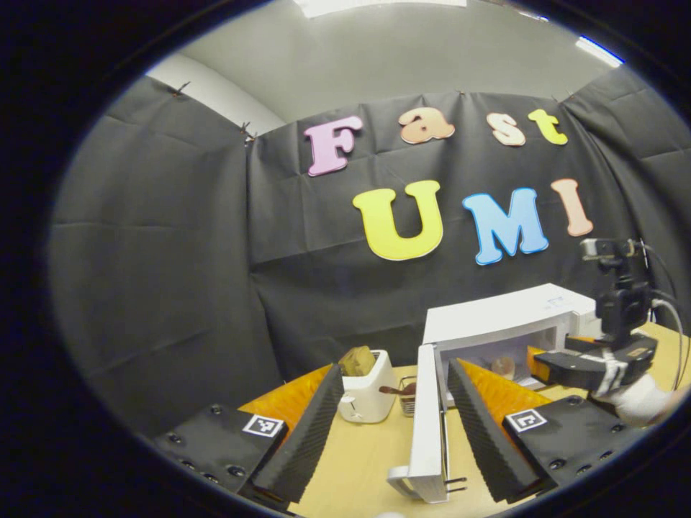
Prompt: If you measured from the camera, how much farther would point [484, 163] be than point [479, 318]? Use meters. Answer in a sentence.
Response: It's 0.333m farther away.

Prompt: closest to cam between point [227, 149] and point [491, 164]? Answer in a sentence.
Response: That would be point [491, 164].

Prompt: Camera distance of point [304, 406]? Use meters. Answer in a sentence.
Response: Point [304, 406] sits about 0.092m away.

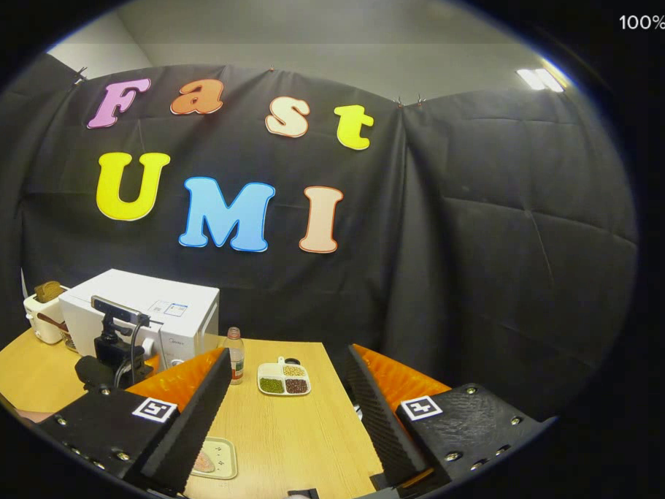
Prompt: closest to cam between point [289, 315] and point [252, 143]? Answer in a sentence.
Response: That would be point [252, 143].

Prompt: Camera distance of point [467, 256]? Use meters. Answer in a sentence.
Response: Point [467, 256] sits about 0.697m away.

